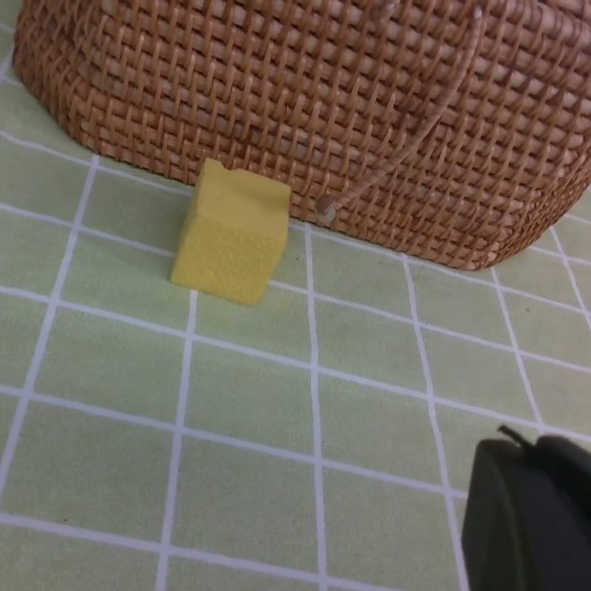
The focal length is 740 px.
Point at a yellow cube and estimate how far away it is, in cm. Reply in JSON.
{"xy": [235, 231], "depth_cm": 25.2}
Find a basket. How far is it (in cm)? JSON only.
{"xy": [439, 113], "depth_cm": 27.1}
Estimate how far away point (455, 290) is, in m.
0.339
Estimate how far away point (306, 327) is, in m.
0.283
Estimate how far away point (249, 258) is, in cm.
26.0
